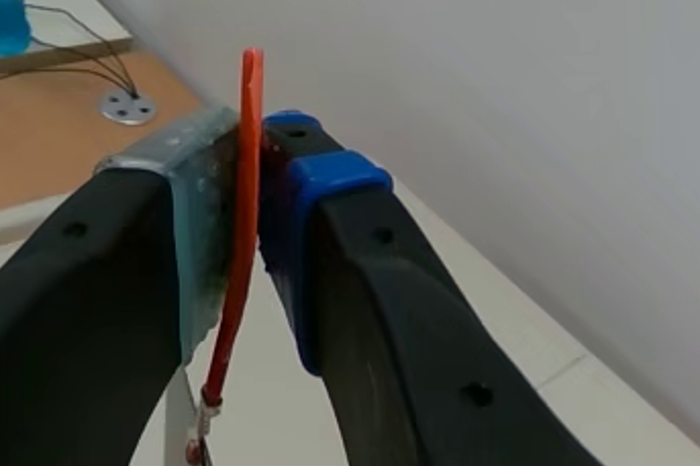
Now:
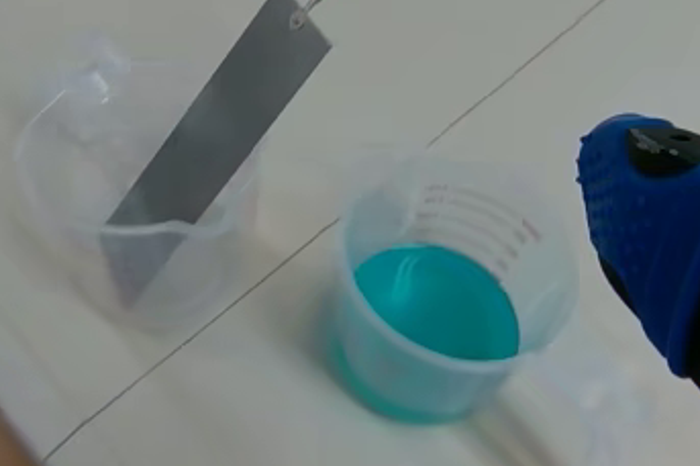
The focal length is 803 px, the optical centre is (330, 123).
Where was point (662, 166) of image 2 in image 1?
on the gripper
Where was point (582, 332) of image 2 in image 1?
out of view
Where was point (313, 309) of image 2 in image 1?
out of view
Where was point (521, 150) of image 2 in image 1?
out of view
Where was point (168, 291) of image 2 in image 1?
out of view
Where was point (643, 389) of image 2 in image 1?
out of view
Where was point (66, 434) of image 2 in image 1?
out of view
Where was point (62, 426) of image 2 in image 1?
out of view
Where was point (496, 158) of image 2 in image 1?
out of view
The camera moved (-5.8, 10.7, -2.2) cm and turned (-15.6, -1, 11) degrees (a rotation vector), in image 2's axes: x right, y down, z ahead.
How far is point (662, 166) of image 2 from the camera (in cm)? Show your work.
Match in image 1: it moves with the camera, so can't triangulate
Depth by eye ≈ 9.9 cm
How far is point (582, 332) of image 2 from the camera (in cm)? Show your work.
Match in image 1: out of view, so can't triangulate
Depth by eye ≈ 37.6 cm
